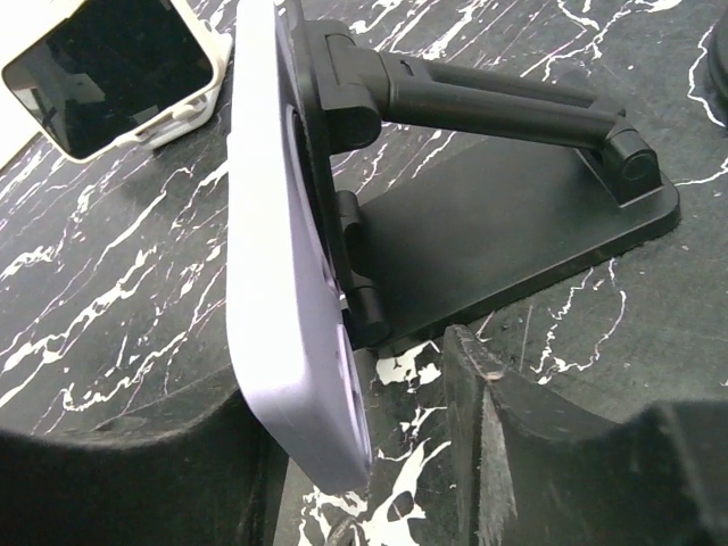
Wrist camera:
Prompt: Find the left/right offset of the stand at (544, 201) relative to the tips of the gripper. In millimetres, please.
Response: 59 mm to the right

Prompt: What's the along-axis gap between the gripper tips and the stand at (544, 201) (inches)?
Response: 1.9 in

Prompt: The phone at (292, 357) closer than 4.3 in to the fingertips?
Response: yes

